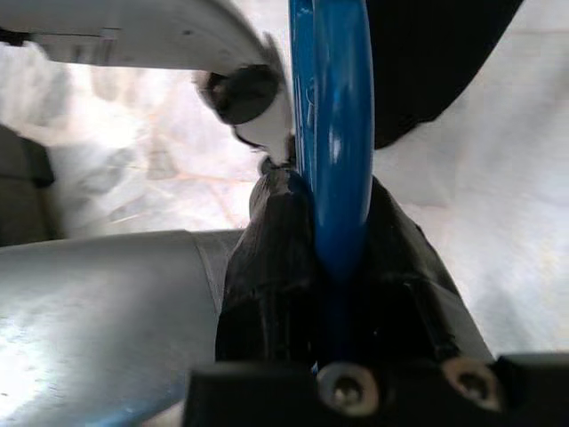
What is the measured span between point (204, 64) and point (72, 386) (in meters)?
0.274

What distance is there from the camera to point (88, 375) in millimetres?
130

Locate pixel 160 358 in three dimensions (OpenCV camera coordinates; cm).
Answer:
(-5.1, 6.1, 14.4)

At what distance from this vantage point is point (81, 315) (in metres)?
0.142

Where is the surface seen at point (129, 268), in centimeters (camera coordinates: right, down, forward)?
(-7.2, 2.8, 16.5)

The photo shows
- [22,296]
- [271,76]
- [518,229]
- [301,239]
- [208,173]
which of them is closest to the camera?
[301,239]

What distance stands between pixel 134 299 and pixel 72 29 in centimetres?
18.8

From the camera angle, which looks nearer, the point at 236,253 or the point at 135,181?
the point at 236,253

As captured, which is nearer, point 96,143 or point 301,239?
point 301,239

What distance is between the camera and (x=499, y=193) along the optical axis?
0.627 meters

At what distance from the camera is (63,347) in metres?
0.133

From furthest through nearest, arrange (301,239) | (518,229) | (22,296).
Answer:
1. (518,229)
2. (22,296)
3. (301,239)

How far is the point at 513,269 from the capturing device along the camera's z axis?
1.972 ft

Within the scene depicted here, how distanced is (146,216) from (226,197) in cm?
23.1

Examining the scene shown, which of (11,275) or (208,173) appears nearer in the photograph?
(11,275)

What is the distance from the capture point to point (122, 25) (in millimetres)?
243

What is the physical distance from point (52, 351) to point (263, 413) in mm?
115

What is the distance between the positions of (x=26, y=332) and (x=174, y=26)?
22.0 cm

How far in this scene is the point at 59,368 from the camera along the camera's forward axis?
12.8 cm

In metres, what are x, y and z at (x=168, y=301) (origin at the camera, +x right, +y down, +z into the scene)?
(-0.053, 0.042, 0.161)

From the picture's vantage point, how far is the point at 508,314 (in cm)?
59.5

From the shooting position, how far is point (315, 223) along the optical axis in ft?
0.205
